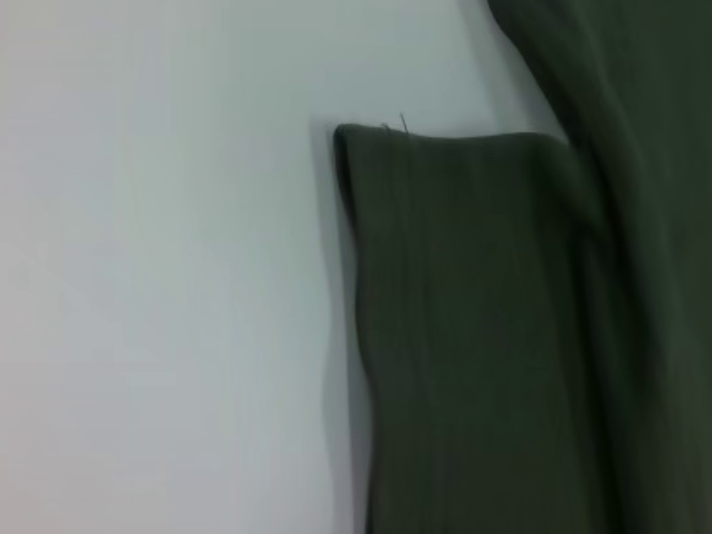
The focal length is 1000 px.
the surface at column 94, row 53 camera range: 22.4 cm
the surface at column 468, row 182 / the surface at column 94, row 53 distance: 10.2 cm
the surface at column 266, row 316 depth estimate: 21.8 cm
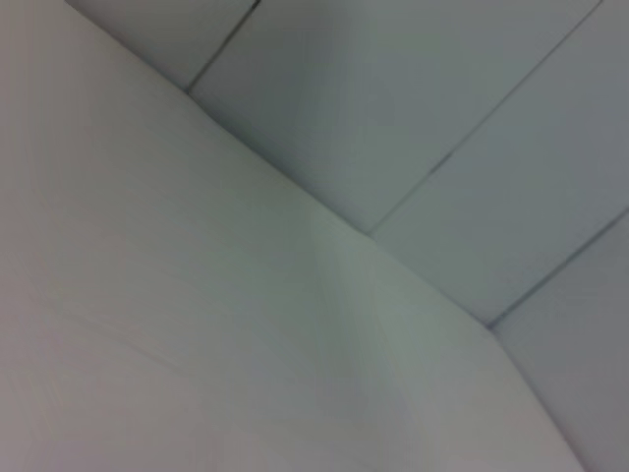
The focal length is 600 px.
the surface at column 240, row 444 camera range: 36.0 cm
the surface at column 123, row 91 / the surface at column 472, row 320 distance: 74.7 cm
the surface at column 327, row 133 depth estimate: 90.8 cm
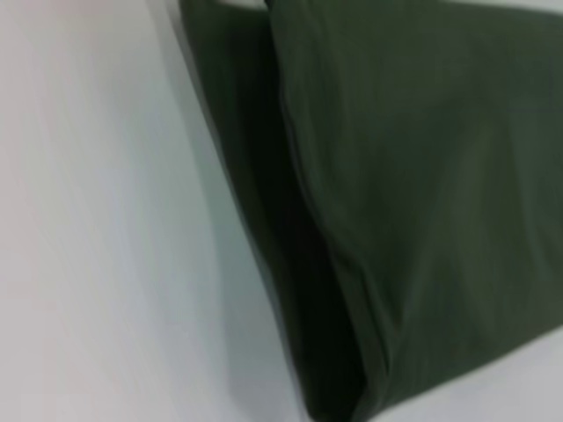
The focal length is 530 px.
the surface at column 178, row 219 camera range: 22.3 cm
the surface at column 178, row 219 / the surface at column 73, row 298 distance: 5.2 cm
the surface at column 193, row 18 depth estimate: 25.3 cm
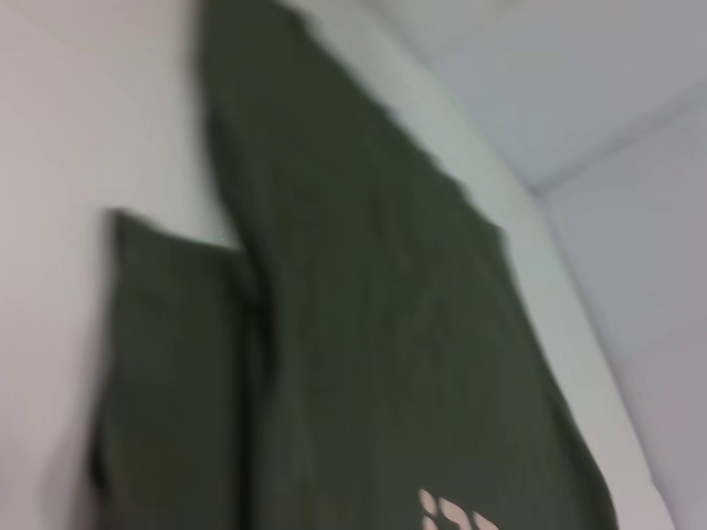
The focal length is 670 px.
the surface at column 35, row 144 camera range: 28.4 cm
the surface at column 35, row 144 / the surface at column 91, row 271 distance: 6.3 cm
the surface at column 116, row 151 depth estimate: 32.7 cm
